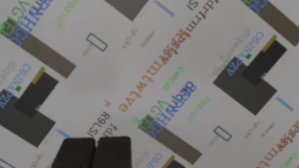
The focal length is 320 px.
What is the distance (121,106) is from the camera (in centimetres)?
14.7

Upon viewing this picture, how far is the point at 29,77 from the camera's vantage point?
14.0 cm

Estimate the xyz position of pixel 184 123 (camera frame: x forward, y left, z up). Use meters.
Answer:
(0.151, -0.016, -0.018)

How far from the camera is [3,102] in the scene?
143mm

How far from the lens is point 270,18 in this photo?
0.140m

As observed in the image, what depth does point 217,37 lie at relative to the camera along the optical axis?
0.461ft

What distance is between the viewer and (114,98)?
0.477 feet

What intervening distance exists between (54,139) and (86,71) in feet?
0.119

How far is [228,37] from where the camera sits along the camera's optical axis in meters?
0.141

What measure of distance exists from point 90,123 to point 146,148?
2.9cm

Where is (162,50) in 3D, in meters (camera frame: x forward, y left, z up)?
(0.141, -0.006, 0.015)

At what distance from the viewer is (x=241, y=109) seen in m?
0.151

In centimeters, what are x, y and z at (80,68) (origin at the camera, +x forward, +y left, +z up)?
(14.0, 3.0, 0.7)

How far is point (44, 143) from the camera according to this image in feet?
0.491
